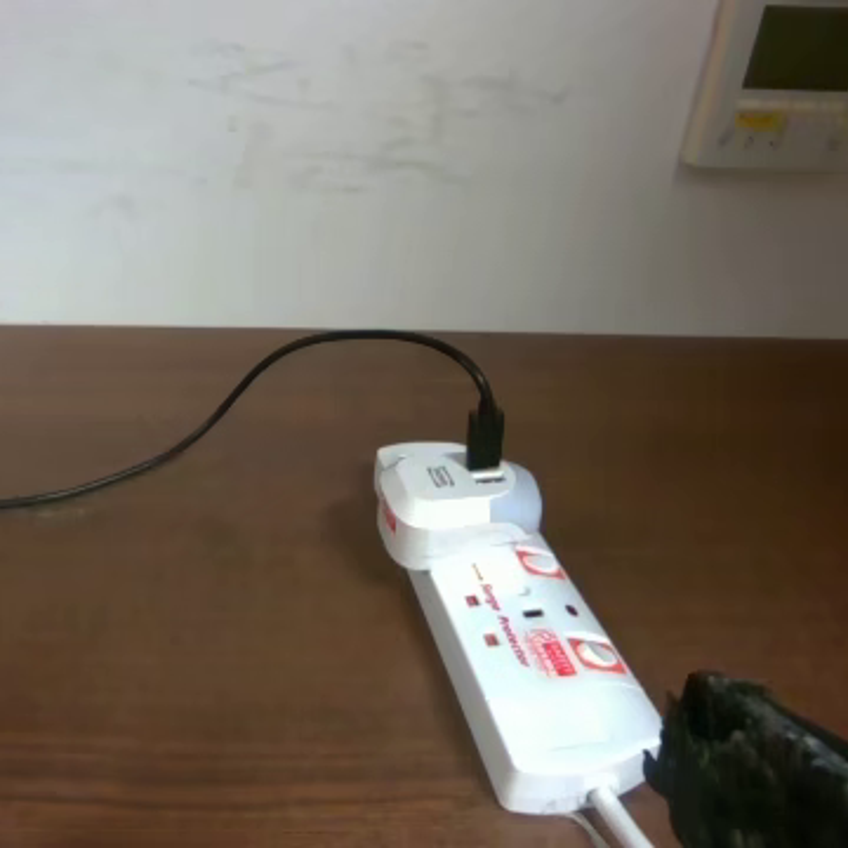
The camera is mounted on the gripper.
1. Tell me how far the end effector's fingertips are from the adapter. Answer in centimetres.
24.5 cm
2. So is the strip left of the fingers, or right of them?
right
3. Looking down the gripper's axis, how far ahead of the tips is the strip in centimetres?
15.6 cm
